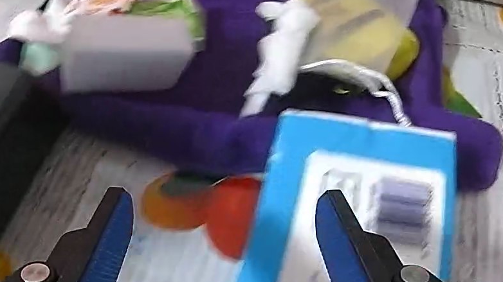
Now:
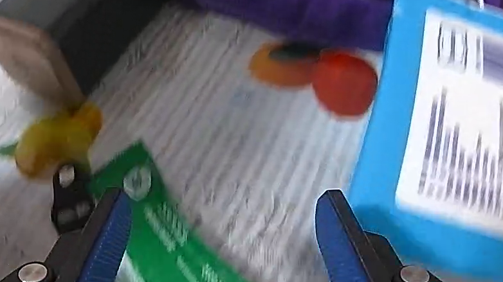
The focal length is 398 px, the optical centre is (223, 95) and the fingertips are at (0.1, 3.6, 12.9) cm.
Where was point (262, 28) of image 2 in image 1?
[156, 155]
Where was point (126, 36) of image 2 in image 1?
[27, 172]
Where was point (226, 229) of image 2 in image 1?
out of view
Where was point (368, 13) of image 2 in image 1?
[258, 139]
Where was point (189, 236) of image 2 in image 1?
out of view
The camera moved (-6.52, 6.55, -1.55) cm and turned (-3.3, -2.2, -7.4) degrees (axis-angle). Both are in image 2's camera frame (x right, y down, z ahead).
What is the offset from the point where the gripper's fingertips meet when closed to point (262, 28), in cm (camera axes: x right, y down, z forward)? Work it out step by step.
Same point in image 1: (156, 155)
Lens distortion: small
Without the rotation = (156, 155) rotated by (3.3, 2.2, 7.4) degrees = (166, 123)
Parallax in x = 166 - 262 = -96 px
Pixels from centre = 166 - 223 = -57 px
Depth = (focal length * move right - pixels from centre * move ahead) / parallax = (398 * (-6.52) - (-57) * (-1.55)) / (-96) = (-2594.96 - 88.35) / (-96) = -2683.31 / (-96) = 28.0 cm
Right of the camera = (x - centre x) * depth / focal length = (262 - 223) * 28.0 / 398 = 2.7 cm
Down from the camera = (y - centre y) * depth / focal length = (28 - 95) * 28.0 / 398 = -4.7 cm
Offset = (right, down, depth) - fingertips = (2.7, -4.7, 28.0) - (0.1, 3.6, 12.9) = (2.6, -8.3, 15.1) cm
Between the fingers? no
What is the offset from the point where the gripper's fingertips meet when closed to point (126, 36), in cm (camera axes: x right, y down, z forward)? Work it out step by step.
Same point in image 1: (27, 172)
Lens distortion: too large to triangulate
Estimated depth: about 26.6 cm
Right of the camera: about -6.7 cm
Down from the camera: about -4.1 cm
Offset = (right, down, depth) - fingertips = (-6.7, -4.1, 26.6) - (0.1, 3.6, 12.9) = (-6.8, -7.7, 13.7) cm
Between the fingers? no
